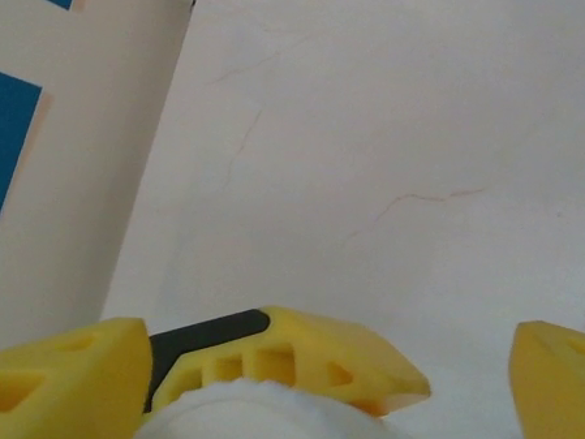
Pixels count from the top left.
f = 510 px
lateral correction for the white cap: left
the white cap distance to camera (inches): 2.5
